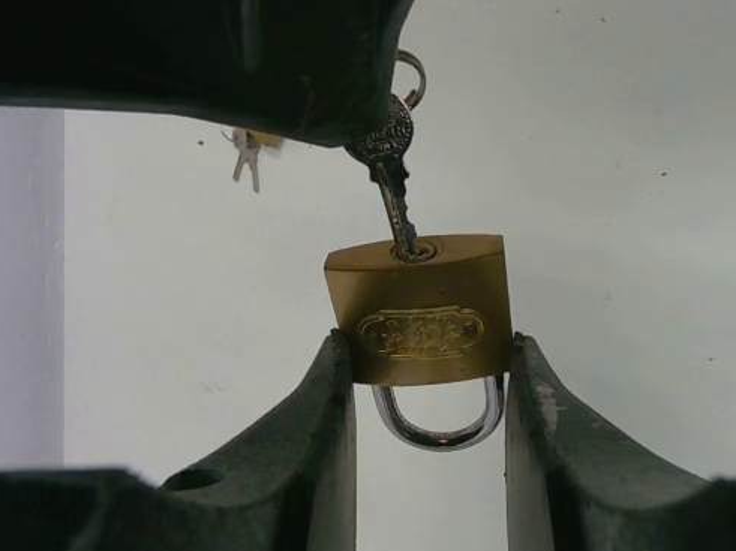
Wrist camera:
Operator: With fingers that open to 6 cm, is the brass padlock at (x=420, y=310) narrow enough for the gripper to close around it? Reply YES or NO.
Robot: YES
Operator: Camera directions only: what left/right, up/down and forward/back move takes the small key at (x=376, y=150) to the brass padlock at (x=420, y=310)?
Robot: 0.8 cm right, 3.2 cm down and 0.8 cm forward
